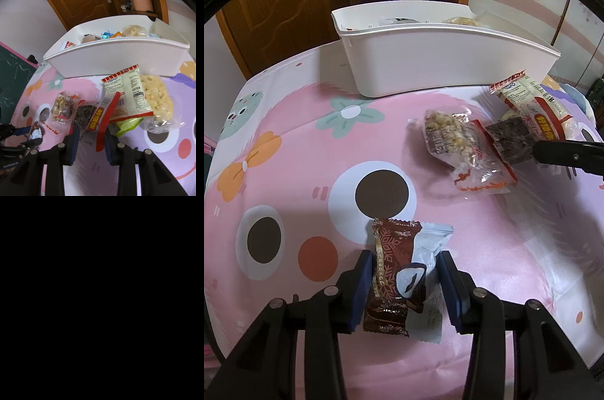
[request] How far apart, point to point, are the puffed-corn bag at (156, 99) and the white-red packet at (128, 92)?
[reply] roughly 4.4 centimeters
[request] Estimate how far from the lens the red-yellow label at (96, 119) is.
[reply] roughly 11.0 centimeters
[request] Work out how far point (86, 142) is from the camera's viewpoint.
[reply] roughly 13.7 centimeters
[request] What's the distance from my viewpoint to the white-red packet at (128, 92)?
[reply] roughly 11.7 centimeters
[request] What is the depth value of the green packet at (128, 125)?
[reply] roughly 11.9 centimeters
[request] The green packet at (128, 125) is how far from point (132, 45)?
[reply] roughly 11.8 centimeters
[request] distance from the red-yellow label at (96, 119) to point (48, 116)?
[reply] roughly 14.2 centimeters
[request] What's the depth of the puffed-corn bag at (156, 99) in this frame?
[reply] roughly 11.0 centimeters
